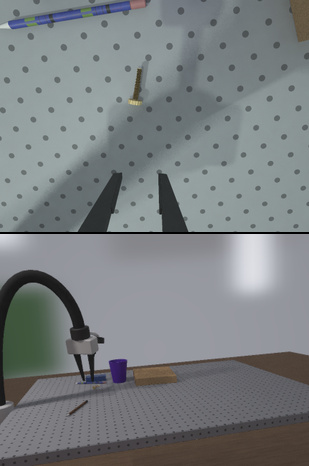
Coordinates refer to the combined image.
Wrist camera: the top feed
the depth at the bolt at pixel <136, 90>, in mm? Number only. 177
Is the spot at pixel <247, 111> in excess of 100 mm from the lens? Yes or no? Yes
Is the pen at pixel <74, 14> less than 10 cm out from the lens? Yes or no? No
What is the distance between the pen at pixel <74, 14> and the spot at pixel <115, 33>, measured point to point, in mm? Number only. 40
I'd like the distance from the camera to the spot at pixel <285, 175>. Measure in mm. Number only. 205
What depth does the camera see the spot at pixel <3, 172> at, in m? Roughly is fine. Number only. 0.21
